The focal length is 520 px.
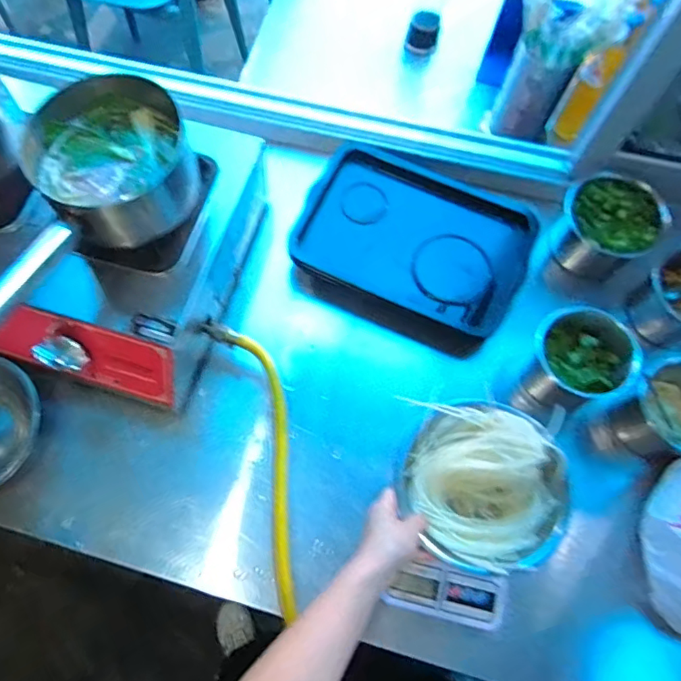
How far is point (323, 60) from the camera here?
1139mm

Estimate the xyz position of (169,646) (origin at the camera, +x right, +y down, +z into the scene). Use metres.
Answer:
(-0.422, 0.755, 1.184)

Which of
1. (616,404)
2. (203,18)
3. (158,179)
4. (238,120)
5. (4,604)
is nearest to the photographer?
(158,179)

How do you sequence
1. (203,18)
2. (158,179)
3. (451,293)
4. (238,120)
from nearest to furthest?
(158,179) < (451,293) < (238,120) < (203,18)

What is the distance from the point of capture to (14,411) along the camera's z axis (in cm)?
63.7

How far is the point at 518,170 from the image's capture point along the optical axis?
84.1cm

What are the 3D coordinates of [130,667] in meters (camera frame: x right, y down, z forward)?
(-0.520, 0.810, 1.175)

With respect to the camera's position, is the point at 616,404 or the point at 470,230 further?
the point at 470,230

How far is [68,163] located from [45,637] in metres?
1.20

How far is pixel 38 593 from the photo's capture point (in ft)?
3.96

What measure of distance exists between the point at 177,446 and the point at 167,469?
33mm

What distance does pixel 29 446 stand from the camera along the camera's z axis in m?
0.62

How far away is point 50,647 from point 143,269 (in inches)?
44.40

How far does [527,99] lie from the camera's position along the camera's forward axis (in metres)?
0.89

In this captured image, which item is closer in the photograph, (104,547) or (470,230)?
(104,547)

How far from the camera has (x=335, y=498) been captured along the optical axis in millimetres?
651

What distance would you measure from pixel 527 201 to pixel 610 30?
0.807 ft

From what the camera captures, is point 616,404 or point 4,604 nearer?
point 616,404

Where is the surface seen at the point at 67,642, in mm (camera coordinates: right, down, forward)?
(-688, 761, 1186)

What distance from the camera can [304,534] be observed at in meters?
0.62

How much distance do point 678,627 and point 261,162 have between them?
2.487ft

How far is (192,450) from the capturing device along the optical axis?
675mm

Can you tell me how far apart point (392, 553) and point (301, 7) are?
3.682ft
